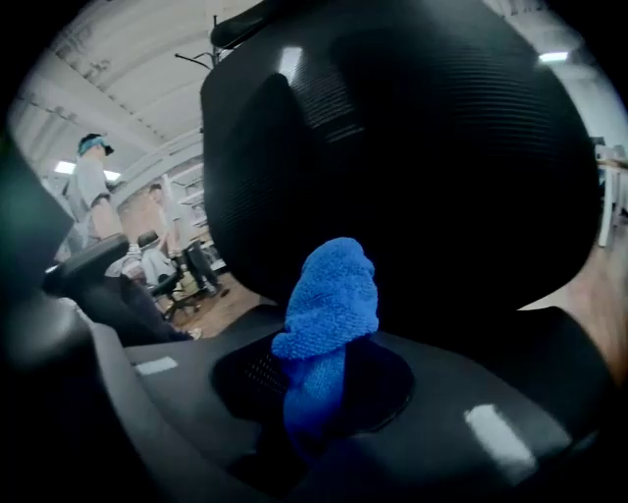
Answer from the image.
How far does the camera sit from the spot at pixel column 327, row 282?
(A) 3.1 inches
(B) 1.9 inches
(C) 1.1 inches
(D) 0.7 inches

A

Depth to the blue cloth at column 329, row 306, please.
(A) 4.3 inches
(B) 9.2 inches
(C) 6.3 inches
(D) 2.9 inches

D

distance camera the spot at pixel column 323, row 346
(A) 2.5 inches
(B) 1.2 inches
(C) 0.8 inches
(D) 1.7 inches

A

What's the distance to the spot at pixel column 220, row 141 from the camera position?
(A) 5.8 inches
(B) 3.0 inches
(C) 4.1 inches

A

Depth estimate for the spot at pixel column 316, row 350, please.
(A) 2.5 inches
(B) 5.5 inches

A

